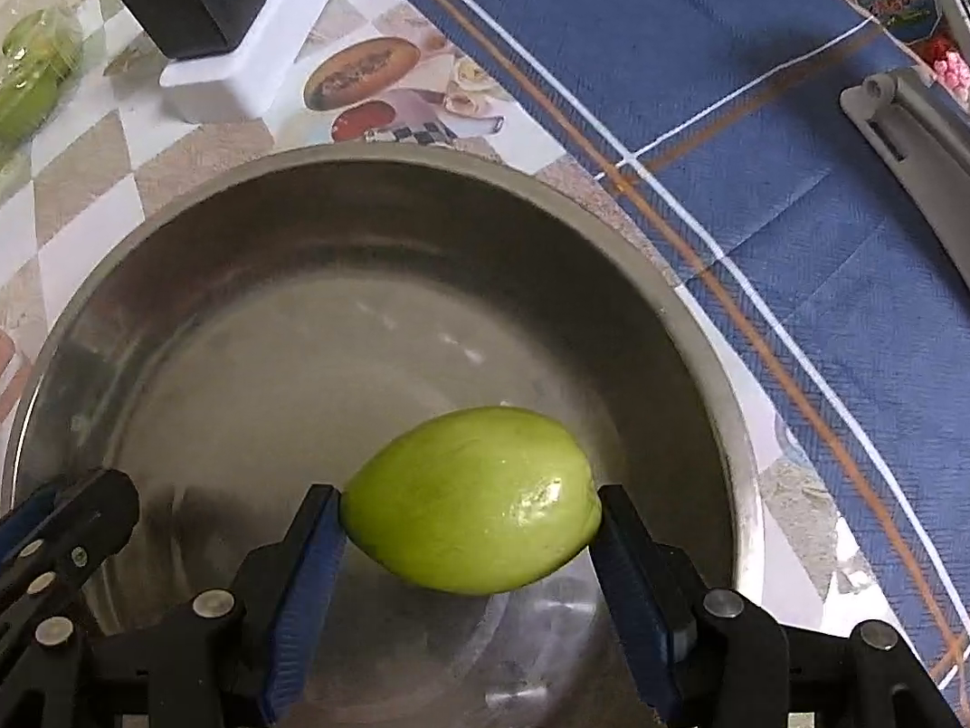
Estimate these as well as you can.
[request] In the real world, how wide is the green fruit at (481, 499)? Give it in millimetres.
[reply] 35 mm.
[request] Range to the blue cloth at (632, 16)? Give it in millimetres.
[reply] 201 mm.
